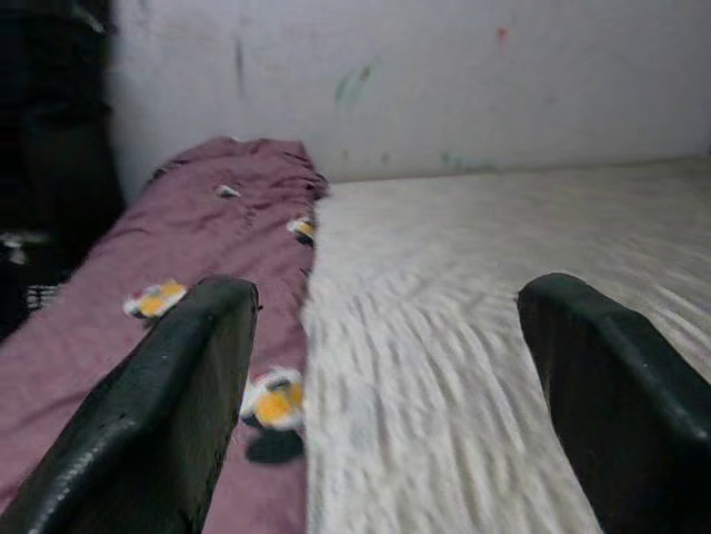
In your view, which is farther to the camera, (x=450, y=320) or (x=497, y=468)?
(x=450, y=320)

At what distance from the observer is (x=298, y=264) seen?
2.593ft

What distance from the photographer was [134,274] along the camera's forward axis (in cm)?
78.4

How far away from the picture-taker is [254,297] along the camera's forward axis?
10.1 centimetres

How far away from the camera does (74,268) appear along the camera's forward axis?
104.8cm

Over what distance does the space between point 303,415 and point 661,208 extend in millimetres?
942

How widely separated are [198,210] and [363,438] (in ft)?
2.326

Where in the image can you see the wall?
[422, 78]

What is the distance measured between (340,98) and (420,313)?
812mm

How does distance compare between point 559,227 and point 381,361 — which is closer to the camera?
point 381,361

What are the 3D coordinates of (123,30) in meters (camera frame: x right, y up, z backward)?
(-0.596, 0.592, -1.162)

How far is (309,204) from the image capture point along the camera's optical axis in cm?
106.5

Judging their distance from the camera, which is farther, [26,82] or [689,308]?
[26,82]

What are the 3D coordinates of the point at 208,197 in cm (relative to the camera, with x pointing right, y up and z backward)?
(-34.3, 14.8, -105.1)

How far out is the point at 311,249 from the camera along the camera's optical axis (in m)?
0.867

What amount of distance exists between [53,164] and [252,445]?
89.2cm

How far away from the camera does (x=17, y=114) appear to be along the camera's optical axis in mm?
873

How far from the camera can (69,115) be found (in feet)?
3.110
